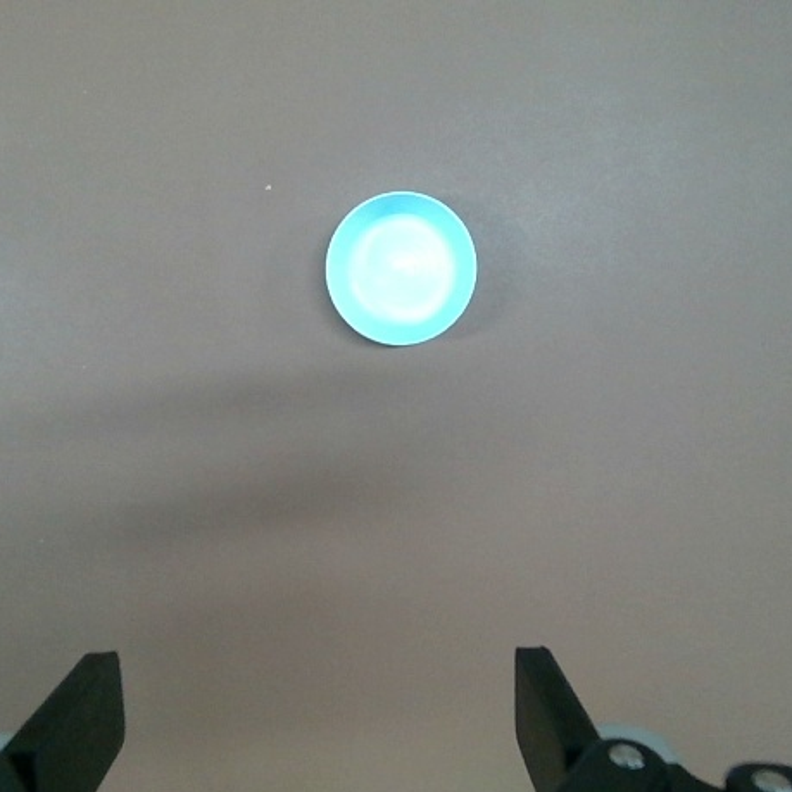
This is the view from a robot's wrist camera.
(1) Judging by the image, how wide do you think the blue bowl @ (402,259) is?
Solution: Probably around 12.4 cm.
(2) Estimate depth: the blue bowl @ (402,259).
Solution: The blue bowl @ (402,259) sits about 56.8 cm away.
